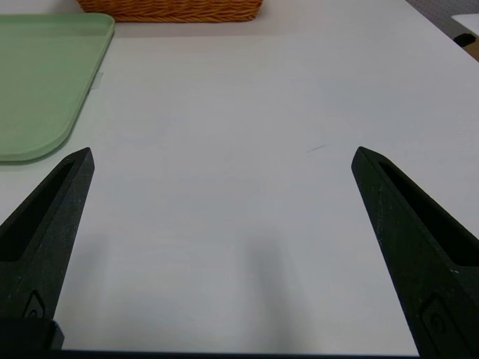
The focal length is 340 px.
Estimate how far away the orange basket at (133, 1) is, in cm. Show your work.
True size ~ 22.7 cm
Opposite edges: (78, 2), (261, 2)
Apparent size = 261 - 78 = 183 px
Depth = focal length * true size / apparent size = 340 * 22.7 / 183 = 42.2 cm
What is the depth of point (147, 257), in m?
0.203
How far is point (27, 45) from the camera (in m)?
0.394
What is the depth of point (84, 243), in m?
0.210
